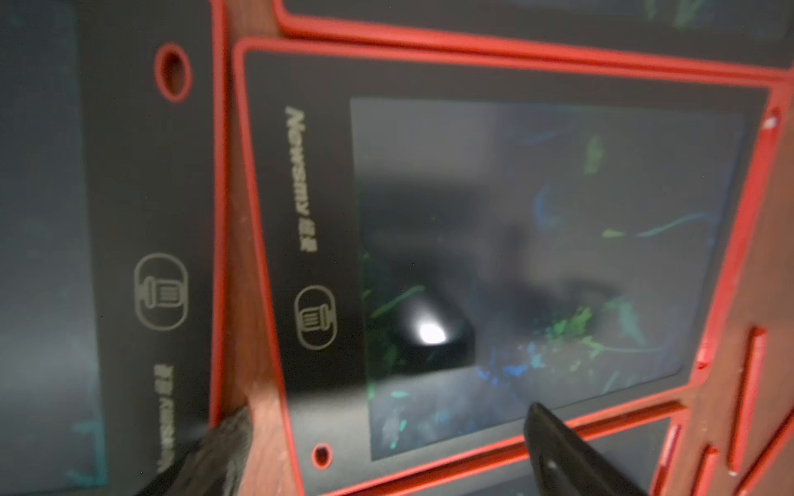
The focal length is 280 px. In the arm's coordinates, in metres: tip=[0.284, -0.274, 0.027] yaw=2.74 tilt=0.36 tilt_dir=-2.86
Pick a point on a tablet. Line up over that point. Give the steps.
Tablet: at (503, 215)
Going straight down, the gripper lands at: (384, 393)
Offset right in the picture ≈ 0.044 m
Offset up in the picture ≈ 0.061 m
Picture right, in the arm's axes = (cos(yaw), sin(yaw)) = (cos(2.74), sin(2.74)) = (-0.920, 0.391)
Picture up, in the arm's axes = (-sin(yaw), cos(yaw)) = (-0.391, -0.920)
Move = offset right * picture right + offset up * picture up = 0.044 * (-0.920, 0.391) + 0.061 * (-0.391, -0.920) = (-0.064, -0.039) m
Goal = tip + move = (0.284, -0.274) + (-0.064, -0.039) = (0.220, -0.313) m
Distance to move = sqrt((-0.064)^2 + (-0.039)^2) = 0.075 m
Lined up to begin with (within 0.02 m)? 0.075 >= 0.02, so no
